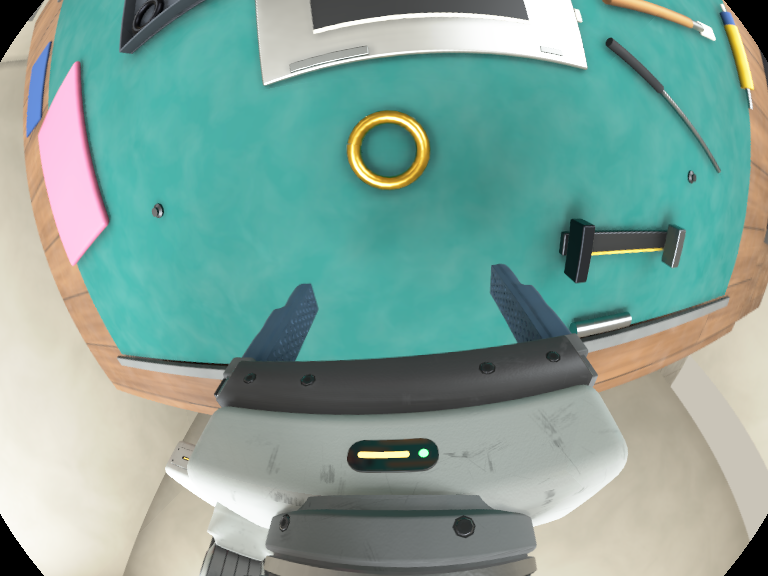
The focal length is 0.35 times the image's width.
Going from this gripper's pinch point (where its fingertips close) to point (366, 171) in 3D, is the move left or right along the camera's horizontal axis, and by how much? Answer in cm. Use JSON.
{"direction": "left", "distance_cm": 2.3}

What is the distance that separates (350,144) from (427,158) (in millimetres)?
56

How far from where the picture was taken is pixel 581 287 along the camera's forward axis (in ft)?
0.74

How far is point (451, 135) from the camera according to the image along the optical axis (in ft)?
0.57

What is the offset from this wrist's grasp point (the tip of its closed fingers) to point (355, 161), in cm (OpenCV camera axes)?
(-3.1, -9.1, 1.4)

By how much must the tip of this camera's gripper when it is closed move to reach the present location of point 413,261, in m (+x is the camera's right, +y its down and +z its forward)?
(0.014, -0.022, 0.061)

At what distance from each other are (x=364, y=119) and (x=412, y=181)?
0.06 meters

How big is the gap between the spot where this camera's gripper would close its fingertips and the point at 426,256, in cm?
6.8

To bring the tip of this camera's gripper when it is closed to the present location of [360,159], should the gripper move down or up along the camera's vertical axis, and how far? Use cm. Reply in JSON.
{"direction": "up", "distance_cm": 9.3}

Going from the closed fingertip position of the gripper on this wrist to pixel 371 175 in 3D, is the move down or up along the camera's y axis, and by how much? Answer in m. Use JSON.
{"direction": "up", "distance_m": 0.082}

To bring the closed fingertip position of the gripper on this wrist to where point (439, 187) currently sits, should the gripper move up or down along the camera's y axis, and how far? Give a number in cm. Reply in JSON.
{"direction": "up", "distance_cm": 7.7}

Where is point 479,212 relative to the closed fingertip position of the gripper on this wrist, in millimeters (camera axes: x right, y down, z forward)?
(66, -61, 37)

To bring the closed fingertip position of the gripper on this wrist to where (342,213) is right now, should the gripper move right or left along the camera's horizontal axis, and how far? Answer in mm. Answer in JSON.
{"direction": "left", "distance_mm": 44}

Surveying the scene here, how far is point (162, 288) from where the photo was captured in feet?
0.83

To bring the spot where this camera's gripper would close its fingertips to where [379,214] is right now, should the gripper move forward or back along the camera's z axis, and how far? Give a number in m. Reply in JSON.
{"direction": "forward", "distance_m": 0.043}

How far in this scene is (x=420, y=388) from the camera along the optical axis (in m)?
0.07

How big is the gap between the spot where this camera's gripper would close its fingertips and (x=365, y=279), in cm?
7.7

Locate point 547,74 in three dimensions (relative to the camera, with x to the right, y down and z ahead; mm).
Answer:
(131, -171, 138)

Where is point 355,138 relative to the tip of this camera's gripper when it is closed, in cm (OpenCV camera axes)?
(-3.1, -10.6, 0.6)

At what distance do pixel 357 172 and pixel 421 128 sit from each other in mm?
56
